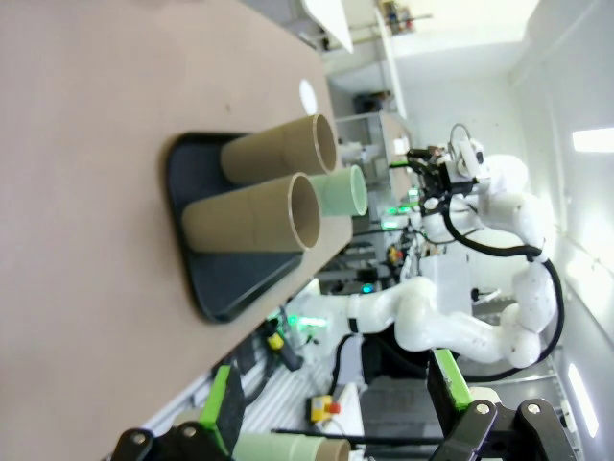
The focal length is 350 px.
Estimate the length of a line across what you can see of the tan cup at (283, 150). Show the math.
True span ≈ 17.2 cm
Edge pixels: (221, 163), (334, 141)
Span in pixels = √((334 − 221)² + (163 − 141)²) = 115 px
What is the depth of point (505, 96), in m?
4.186
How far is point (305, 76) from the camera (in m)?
0.863
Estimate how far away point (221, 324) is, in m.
0.448
